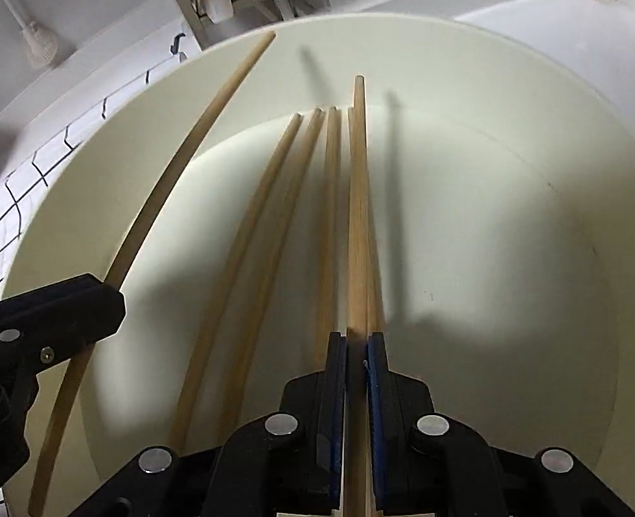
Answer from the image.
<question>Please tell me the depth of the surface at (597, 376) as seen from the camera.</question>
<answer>0.120 meters</answer>
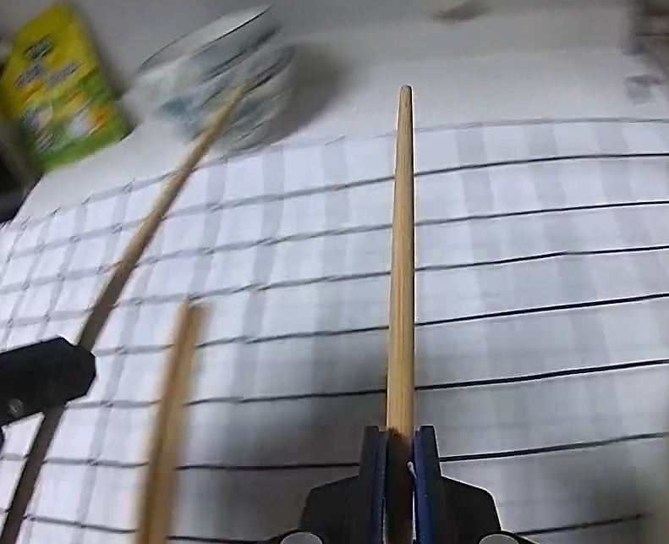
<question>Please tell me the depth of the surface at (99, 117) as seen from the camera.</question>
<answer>0.505 meters</answer>
